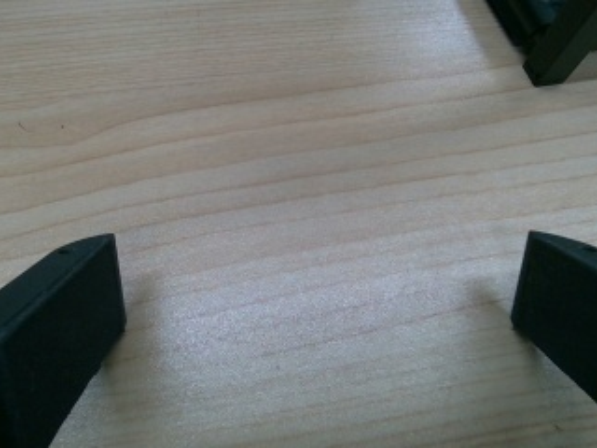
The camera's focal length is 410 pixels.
Q: between point (88, 127) and point (547, 288) which is further from camera
A: point (88, 127)
Q: how far away is point (6, 154) from point (138, 366)
Measure in millimetres. Just the number.
A: 58
Q: Work out how far point (6, 154) is from the camera's viewpoint. Measure in millimetres. Just the number.
A: 86
